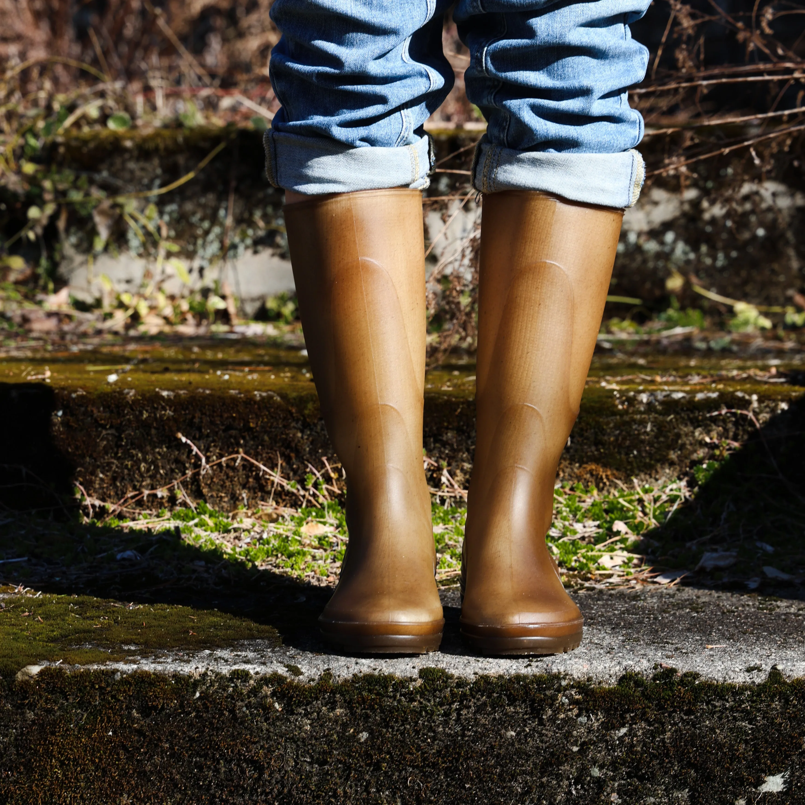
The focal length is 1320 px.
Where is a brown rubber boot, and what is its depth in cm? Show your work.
Location: (372, 407)
Endpoints: (352, 195), (394, 652)
Span in pixels = √((394 - 352)² + (652 - 195)²) = 459 px
True span ≈ 38.4 cm
Depth = focal length · true span / span in pixels = 1320 · 38.4 / 459 = 110.4 cm
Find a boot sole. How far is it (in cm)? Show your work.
Location: (378, 641)
Endpoints: (322, 634), (440, 644)
Span in pixels = √((440 - 322)² + (644 - 634)²) = 118 px
True span ≈ 9.5 cm
Depth = focal length · true span / span in pixels = 1320 · 9.5 / 118 = 106.3 cm
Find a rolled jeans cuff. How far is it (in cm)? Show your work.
Location: (561, 174)
Endpoints: (472, 166), (642, 182)
Span in pixels = √((642 - 472)² + (182 - 166)²) = 171 px
True span ≈ 14.0 cm
Depth = focal length · true span / span in pixels = 1320 · 14.0 / 171 = 108.1 cm
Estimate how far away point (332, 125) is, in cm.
105.1
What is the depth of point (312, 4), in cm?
103.1
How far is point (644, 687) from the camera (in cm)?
102.6
